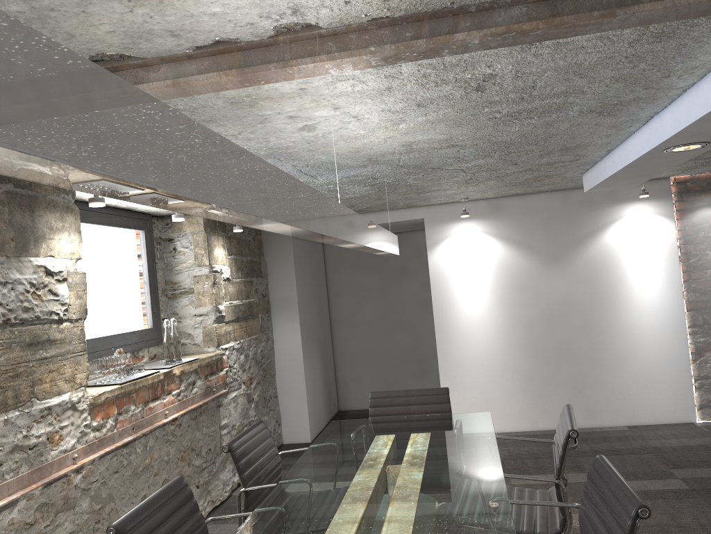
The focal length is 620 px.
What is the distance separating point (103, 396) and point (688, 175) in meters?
4.61

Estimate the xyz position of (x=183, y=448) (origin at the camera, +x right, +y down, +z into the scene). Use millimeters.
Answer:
(-1108, 1167, 3971)

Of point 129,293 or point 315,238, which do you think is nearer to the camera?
point 315,238

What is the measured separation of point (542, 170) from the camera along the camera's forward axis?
4.33 m

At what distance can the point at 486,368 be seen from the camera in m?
5.67

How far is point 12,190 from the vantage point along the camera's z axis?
2.66 meters

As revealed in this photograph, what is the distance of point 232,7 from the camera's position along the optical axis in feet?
4.63

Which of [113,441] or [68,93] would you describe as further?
[113,441]

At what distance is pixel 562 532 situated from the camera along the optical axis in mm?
2430

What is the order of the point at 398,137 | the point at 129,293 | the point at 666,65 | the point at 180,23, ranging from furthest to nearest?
the point at 129,293 > the point at 398,137 > the point at 666,65 > the point at 180,23

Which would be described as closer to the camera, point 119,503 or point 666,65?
point 666,65

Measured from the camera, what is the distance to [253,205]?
3.47 ft

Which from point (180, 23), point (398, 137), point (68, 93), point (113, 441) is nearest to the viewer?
point (68, 93)

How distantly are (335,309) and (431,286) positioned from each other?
184 cm

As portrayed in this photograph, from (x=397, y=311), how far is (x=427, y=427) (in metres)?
3.99

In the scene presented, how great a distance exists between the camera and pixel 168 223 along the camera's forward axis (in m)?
4.76

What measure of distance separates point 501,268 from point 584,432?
63.2 inches

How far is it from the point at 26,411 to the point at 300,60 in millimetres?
1985

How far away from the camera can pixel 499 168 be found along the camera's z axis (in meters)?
4.05

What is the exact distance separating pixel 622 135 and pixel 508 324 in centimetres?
261

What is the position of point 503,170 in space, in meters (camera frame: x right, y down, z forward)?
(0.99, -0.65, 4.14)

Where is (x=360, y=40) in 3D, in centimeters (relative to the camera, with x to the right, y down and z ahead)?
(1, -58, 159)

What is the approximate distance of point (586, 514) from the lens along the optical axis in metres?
2.02
